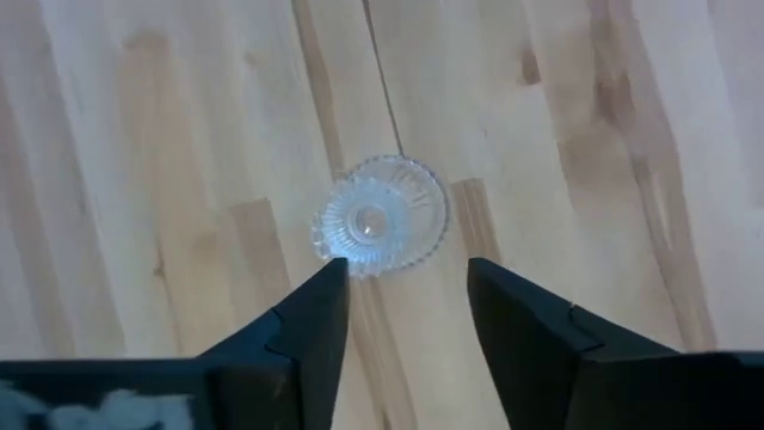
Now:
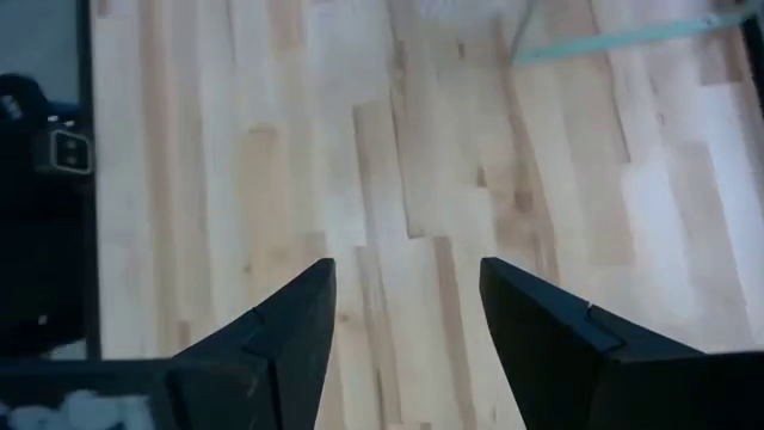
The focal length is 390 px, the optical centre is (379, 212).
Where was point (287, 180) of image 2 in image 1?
[196, 119]
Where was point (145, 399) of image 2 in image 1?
on the gripper
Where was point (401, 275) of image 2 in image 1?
[404, 255]
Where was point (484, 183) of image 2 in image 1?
[536, 76]
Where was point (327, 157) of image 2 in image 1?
[254, 68]
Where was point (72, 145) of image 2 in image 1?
out of view
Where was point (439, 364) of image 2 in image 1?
[484, 395]
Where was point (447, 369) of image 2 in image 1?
[497, 402]
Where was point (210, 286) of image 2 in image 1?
[111, 301]
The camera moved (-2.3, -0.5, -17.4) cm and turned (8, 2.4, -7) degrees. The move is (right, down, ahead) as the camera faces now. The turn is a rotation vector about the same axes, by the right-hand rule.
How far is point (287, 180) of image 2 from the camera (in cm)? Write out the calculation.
Match in image 1: (196, 119)
Lens distortion: small
Corrected for the turn = (196, 119) rotated by (-8, -2.4, 7) degrees = (190, 151)
Shift in x = 190 - 287 = -97 px
Pixels from centre = 190 - 379 = -189 px
Depth = (focal length * move right - pixels from centre * move ahead) / shift = (390 * (-2.3) - (-189) * (-17.4)) / (-97) = (-897 - 3288.6) / (-97) = -4185.6 / (-97) = 43.2 cm
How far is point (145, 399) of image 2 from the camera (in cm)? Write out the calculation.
Match in image 1: it moves with the camera, so can't triangulate
Estimated depth ~ 3.3 cm
